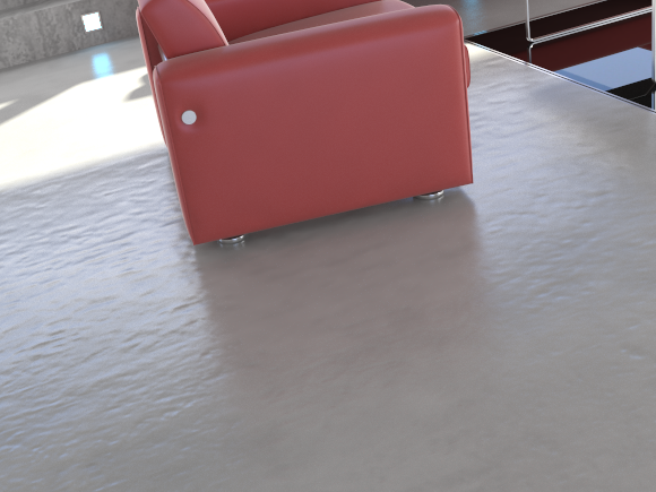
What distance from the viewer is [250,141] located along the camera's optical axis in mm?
3327

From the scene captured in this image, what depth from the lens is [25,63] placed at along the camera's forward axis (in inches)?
245

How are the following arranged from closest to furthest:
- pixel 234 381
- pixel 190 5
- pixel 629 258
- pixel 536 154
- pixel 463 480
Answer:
1. pixel 463 480
2. pixel 234 381
3. pixel 629 258
4. pixel 190 5
5. pixel 536 154

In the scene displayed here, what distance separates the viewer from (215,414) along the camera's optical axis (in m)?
2.63

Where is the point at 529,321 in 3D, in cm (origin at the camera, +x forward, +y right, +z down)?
(284, 56, 21)

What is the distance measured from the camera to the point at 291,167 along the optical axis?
3.40 metres

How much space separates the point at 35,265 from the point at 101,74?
244 centimetres

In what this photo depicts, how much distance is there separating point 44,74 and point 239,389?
3811mm

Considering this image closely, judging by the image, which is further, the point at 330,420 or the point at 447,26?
the point at 447,26

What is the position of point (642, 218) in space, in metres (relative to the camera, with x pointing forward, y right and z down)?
(3.30, 1.00, -0.09)

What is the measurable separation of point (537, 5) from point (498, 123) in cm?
179

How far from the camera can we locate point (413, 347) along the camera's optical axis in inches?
110

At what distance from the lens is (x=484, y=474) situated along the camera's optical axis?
90.9 inches

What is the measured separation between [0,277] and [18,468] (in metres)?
1.17

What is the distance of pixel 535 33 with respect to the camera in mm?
5245

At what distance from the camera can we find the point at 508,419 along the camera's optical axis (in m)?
2.48

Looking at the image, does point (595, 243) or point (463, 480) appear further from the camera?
point (595, 243)

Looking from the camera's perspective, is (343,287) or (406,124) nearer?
(343,287)

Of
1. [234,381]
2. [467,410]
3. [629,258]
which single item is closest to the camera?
[467,410]

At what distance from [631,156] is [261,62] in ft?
4.67

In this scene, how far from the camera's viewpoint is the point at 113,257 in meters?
3.55

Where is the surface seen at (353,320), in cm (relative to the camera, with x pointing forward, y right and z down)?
(297, 7, 22)

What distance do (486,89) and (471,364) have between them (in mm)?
2168
